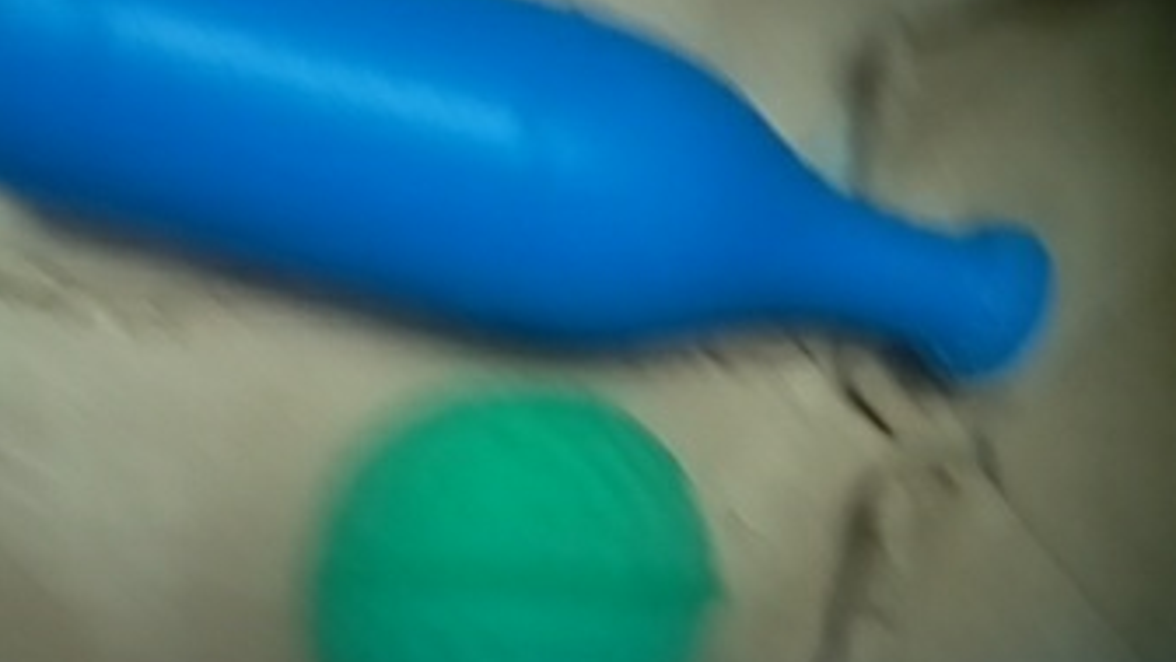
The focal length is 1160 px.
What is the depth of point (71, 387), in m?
0.130
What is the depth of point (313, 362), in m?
0.131
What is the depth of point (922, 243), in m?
0.123
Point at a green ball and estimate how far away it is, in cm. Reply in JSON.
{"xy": [512, 572], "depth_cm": 10.1}
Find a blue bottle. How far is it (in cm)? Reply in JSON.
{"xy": [239, 89], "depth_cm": 10.5}
